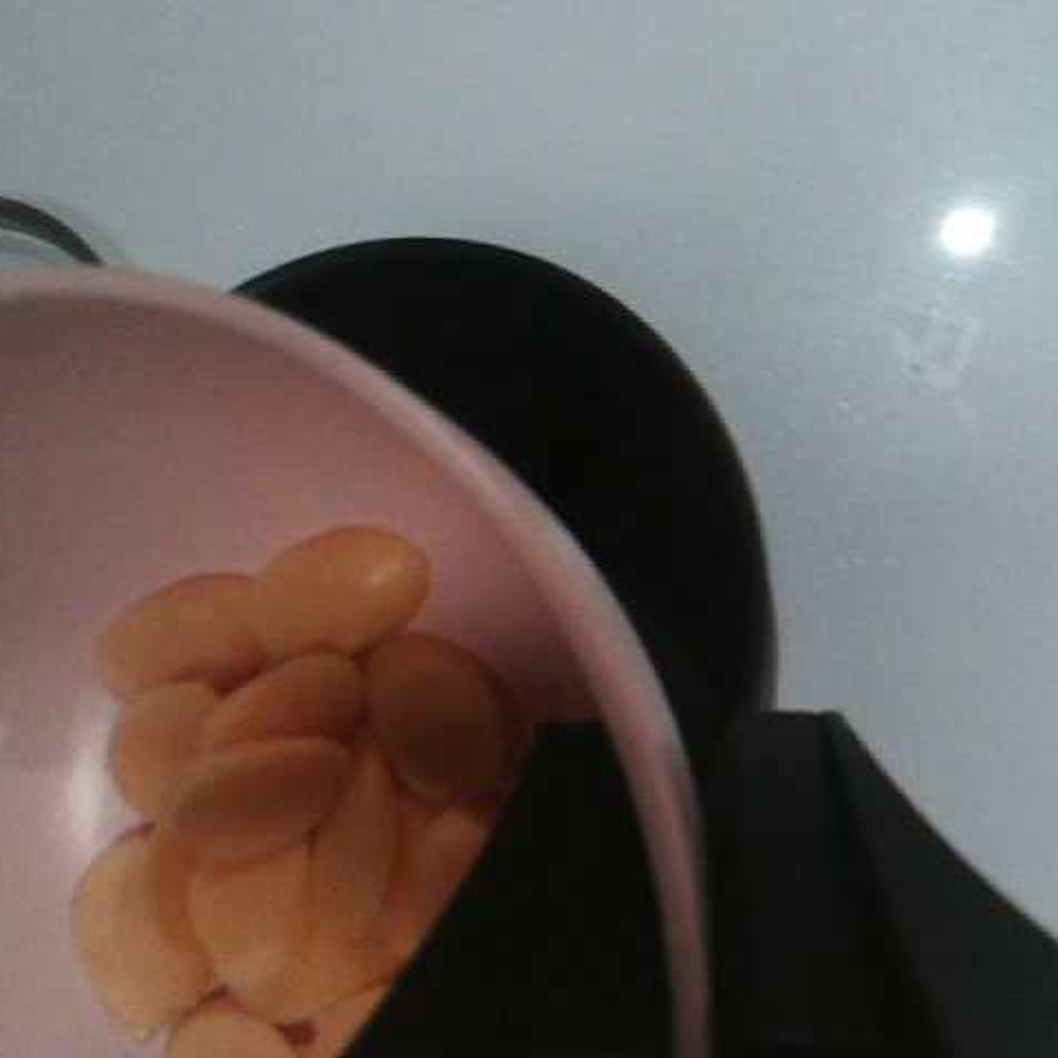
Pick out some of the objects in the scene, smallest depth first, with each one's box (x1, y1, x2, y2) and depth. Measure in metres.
orange bean: [249, 527, 430, 659], 0.147 m
orange bean: [187, 840, 311, 987], 0.148 m
orange bean: [364, 633, 509, 805], 0.148 m
orange bean: [381, 800, 498, 959], 0.149 m
orange bean: [168, 738, 350, 860], 0.149 m
orange bean: [71, 835, 207, 1036], 0.149 m
orange bean: [311, 741, 399, 941], 0.150 m
orange bean: [198, 655, 364, 749], 0.151 m
orange bean: [95, 575, 264, 703], 0.151 m
orange bean: [108, 681, 218, 818], 0.151 m
orange bean: [145, 824, 198, 948], 0.151 m
black bowl: [240, 238, 774, 782], 0.289 m

